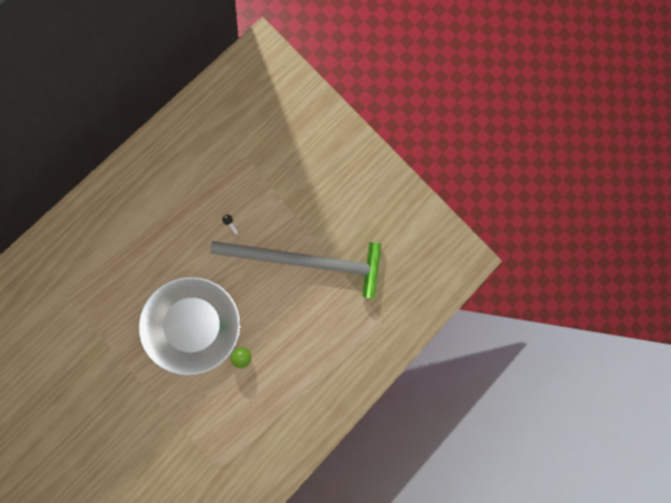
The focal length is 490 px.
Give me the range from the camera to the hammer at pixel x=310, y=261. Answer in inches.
37.6 inches or so.
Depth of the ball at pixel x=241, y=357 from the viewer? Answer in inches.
36.0 inches from the camera.
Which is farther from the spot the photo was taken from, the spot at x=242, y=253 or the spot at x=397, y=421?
Looks like the spot at x=397, y=421.
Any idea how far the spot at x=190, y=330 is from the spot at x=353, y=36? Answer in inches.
The distance is about 51.6 inches.
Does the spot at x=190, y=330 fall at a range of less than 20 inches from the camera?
No.
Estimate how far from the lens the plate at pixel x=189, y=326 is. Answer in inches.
The camera is 36.9 inches from the plate at pixel x=189, y=326.
